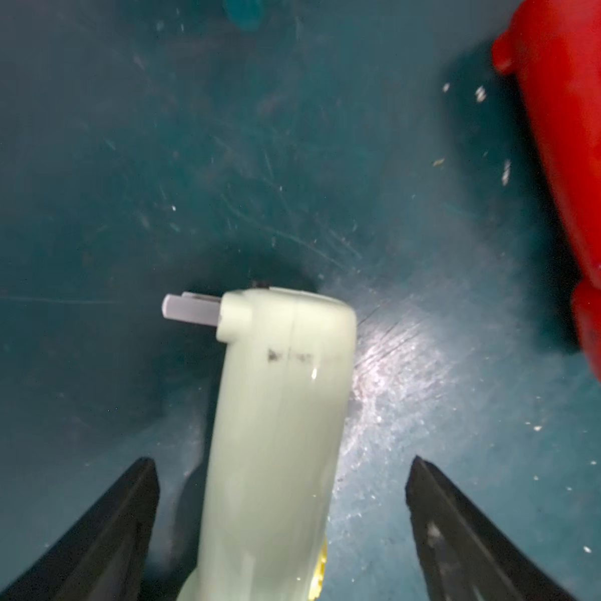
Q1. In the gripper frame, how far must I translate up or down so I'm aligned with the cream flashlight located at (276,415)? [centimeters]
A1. 2.2 centimetres up

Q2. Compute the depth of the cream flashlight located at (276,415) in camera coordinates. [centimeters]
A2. 8.6 centimetres

